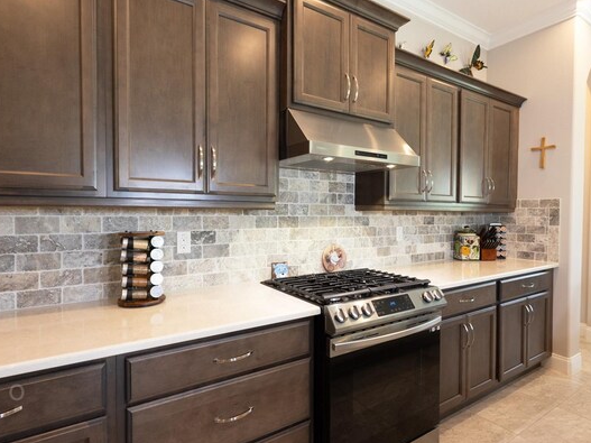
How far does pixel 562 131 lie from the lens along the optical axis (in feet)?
10.1

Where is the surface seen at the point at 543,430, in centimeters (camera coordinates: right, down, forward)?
(160, 135, 226)

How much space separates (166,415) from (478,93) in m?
3.18

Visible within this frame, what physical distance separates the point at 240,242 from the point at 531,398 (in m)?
2.48

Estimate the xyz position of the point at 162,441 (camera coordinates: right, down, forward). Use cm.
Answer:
(-48, 79, 131)

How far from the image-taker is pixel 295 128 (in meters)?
1.87

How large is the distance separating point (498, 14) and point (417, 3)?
834 millimetres

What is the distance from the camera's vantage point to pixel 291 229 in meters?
2.35

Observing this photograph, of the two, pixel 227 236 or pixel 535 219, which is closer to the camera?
pixel 227 236

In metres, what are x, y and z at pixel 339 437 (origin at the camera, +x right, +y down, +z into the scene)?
(0.21, 1.01, 1.67)

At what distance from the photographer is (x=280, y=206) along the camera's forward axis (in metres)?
2.31

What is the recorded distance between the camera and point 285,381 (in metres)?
1.59

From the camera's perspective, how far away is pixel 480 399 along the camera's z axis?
263 cm

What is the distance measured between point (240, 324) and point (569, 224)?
3.06m

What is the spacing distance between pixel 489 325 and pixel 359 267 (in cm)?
102

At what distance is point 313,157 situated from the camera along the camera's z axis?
6.20 feet

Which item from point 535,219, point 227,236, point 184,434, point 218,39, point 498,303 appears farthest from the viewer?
point 535,219

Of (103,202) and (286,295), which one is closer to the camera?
(103,202)

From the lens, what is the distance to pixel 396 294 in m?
1.89

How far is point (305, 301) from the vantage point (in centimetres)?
178

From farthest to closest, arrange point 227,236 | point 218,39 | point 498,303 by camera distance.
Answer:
point 498,303, point 227,236, point 218,39

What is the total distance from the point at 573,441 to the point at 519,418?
304 mm

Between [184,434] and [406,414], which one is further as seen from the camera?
[406,414]
